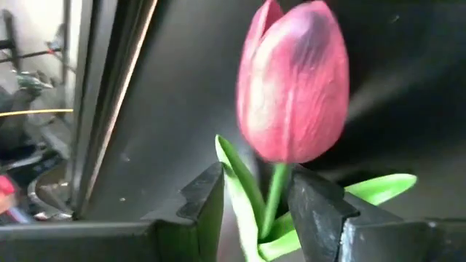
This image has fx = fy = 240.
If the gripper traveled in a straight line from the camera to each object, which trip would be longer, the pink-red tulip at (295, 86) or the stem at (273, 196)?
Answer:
The stem.
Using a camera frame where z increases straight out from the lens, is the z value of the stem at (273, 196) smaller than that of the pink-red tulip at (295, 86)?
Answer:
No.
